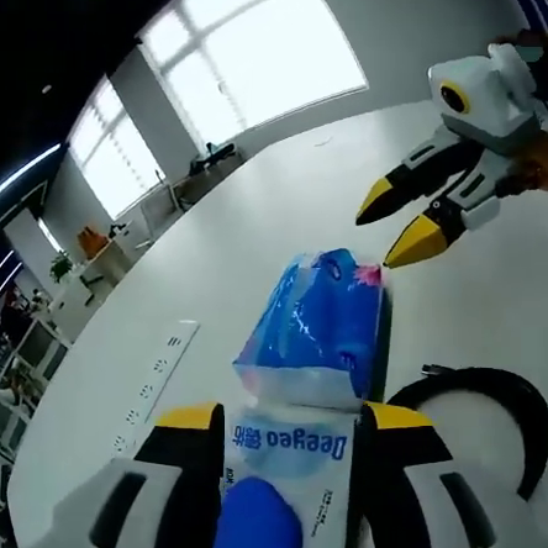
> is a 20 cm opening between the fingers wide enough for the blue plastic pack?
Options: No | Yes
Yes
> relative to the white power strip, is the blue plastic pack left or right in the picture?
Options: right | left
right
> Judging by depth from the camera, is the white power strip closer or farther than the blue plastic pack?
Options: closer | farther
farther
